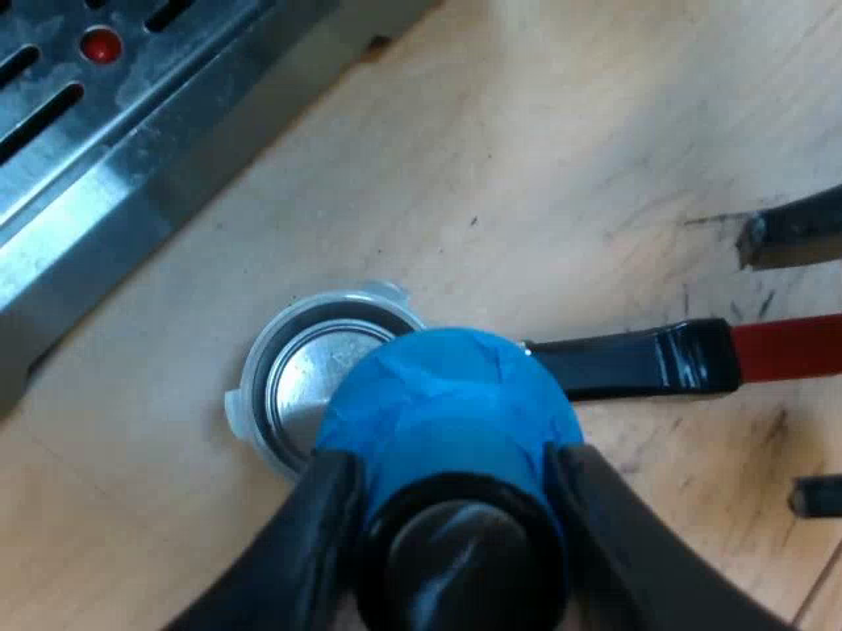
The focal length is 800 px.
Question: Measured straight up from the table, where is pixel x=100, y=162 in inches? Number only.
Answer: 2.1

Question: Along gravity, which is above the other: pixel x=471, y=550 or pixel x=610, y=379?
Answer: pixel x=471, y=550

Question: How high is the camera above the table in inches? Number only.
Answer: 10.2

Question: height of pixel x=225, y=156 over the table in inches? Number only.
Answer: 1.2

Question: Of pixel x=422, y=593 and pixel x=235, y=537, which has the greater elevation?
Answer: pixel x=422, y=593

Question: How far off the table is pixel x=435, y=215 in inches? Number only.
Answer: 0.0

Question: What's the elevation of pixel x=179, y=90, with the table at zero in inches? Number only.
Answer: 2.1

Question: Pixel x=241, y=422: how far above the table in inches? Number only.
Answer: 1.4

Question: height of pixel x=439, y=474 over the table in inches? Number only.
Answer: 6.6

